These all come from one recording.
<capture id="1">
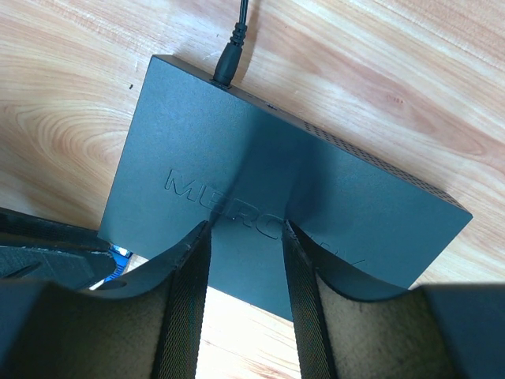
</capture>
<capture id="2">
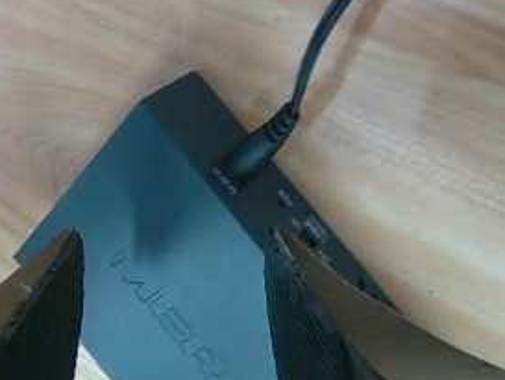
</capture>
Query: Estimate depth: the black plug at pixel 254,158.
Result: The black plug at pixel 254,158 sits about 178 millimeters away.
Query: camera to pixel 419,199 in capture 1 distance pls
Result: The camera is 136 millimeters from pixel 419,199 in capture 1.
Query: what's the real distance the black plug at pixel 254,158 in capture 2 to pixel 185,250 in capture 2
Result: My estimate is 35 millimeters.
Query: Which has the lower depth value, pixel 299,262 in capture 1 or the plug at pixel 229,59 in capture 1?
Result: Pixel 299,262 in capture 1.
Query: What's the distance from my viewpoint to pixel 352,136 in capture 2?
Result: I'd say 180 millimeters.
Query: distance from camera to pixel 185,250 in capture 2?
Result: About 195 millimeters from the camera.
